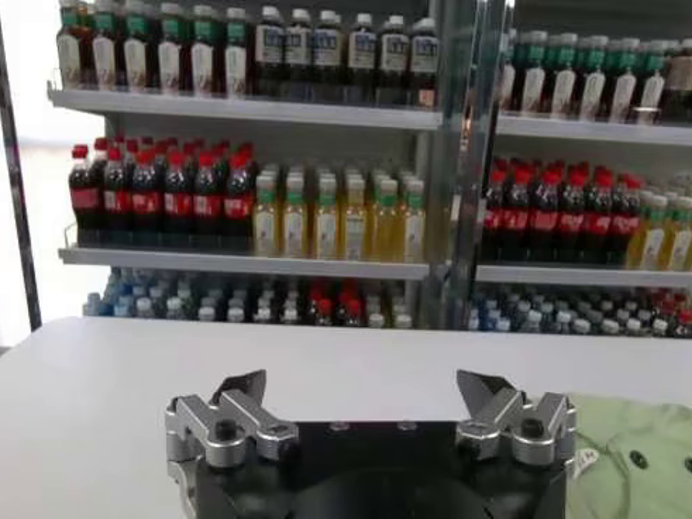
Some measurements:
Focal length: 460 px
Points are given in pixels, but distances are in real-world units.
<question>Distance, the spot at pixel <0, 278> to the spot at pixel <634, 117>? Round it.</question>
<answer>About 2.21 m.</answer>
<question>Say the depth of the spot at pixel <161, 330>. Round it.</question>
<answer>The depth is 0.58 m.</answer>
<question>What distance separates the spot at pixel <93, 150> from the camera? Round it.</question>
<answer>Around 1.13 m.</answer>
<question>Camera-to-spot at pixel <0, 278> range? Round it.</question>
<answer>Depth: 1.78 m.</answer>
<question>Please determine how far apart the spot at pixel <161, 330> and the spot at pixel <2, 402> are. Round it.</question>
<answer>Best guess: 0.19 m.</answer>
